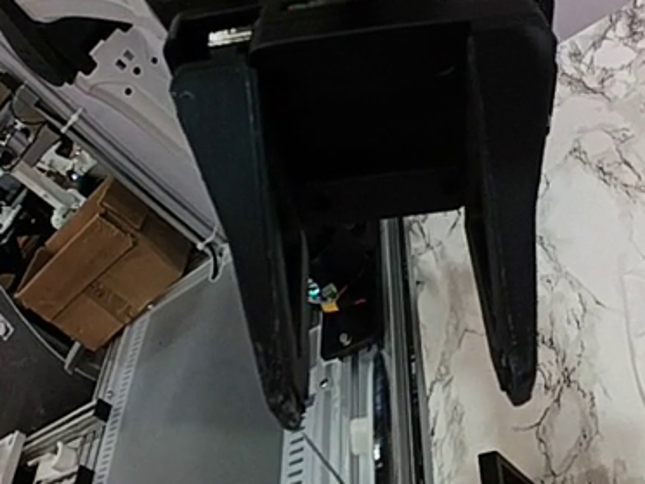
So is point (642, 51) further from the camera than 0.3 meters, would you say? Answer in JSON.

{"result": true}

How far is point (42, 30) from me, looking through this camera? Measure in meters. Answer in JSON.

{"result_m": 0.401}

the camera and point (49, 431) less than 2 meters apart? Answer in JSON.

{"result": true}

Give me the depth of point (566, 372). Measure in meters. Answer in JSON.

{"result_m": 0.366}

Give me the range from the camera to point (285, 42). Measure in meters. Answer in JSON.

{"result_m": 0.131}

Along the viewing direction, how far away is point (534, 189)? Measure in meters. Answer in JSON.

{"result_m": 0.114}

